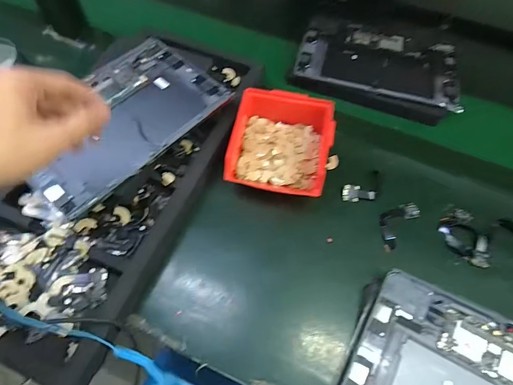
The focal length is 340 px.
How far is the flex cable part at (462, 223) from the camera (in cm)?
42.3
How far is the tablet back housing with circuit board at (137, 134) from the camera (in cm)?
43.7
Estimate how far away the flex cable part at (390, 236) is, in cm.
43.7
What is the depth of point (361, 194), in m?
0.449
